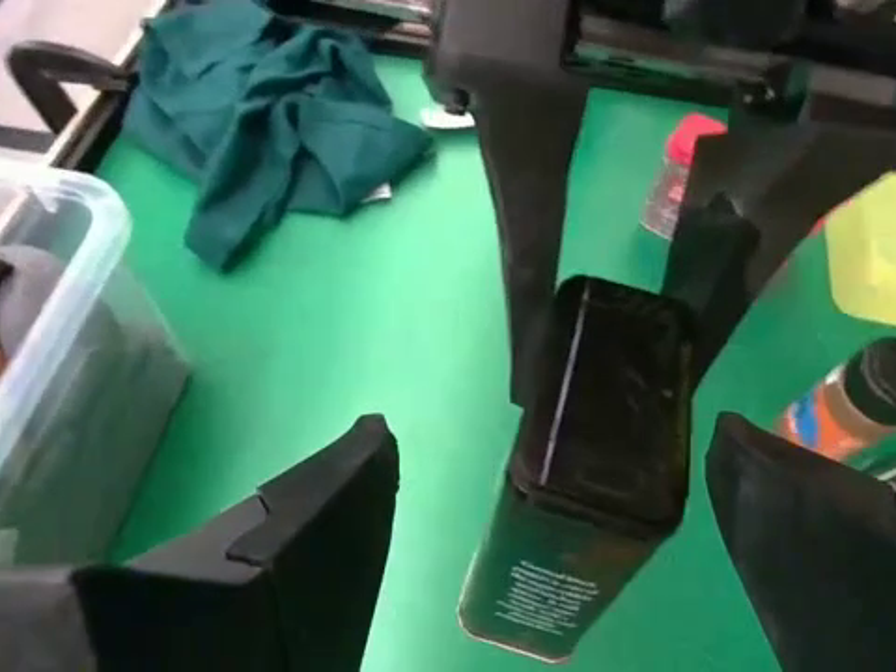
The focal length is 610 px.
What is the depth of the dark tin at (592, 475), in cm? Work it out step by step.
Actual span ≈ 3.0 cm
Edges: (514, 451), (683, 503)
Span in pixels = √((683 − 514)² + (503 − 451)²) = 177 px
Distance = focal length × actual span / span in pixels = 610 × 3.0 / 177 = 10.3 cm
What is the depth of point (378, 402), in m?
0.40
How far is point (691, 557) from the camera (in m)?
0.36
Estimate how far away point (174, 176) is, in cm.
47.9
